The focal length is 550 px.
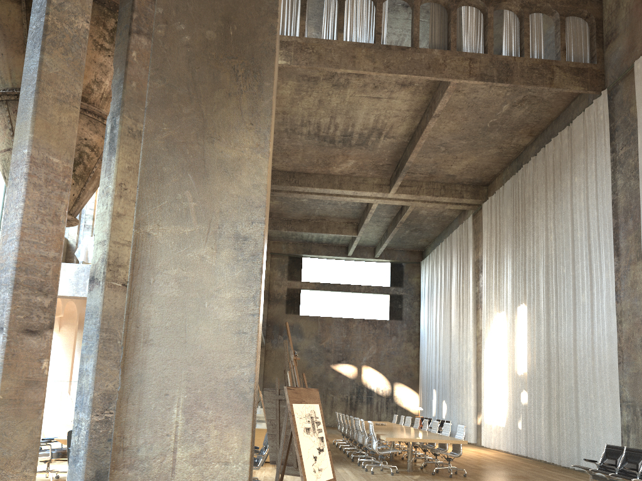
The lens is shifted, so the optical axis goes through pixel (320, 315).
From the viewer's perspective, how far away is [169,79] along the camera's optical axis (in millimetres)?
4807

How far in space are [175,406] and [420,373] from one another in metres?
24.0

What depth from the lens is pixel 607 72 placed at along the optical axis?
1280 cm

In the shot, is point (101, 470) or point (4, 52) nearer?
point (101, 470)

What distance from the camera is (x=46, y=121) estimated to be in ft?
12.9

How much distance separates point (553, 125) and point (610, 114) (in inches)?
110

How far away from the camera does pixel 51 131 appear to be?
13.0 ft

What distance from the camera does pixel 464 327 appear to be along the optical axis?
21.2 m

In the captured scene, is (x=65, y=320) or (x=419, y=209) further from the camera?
(x=419, y=209)

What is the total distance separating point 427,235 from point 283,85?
1381cm

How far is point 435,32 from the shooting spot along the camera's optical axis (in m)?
13.1

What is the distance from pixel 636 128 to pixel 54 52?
1163cm

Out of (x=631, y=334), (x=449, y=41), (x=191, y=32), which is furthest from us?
(x=449, y=41)

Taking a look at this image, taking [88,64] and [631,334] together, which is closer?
[88,64]

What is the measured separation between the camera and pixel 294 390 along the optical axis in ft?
15.1

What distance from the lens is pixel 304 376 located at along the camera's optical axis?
4.95 metres

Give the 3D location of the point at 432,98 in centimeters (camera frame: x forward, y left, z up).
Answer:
(1441, -291, 566)

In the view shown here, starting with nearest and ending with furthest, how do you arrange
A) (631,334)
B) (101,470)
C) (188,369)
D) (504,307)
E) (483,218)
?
(188,369), (101,470), (631,334), (504,307), (483,218)

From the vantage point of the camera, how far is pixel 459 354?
71.1 feet

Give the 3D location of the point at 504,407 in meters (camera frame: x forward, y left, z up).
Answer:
(17.14, -5.71, -2.88)

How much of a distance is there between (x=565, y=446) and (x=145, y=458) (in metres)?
11.8

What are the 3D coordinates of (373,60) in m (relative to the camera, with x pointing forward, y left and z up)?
(12.49, -1.19, 5.78)

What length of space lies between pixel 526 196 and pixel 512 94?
328 cm
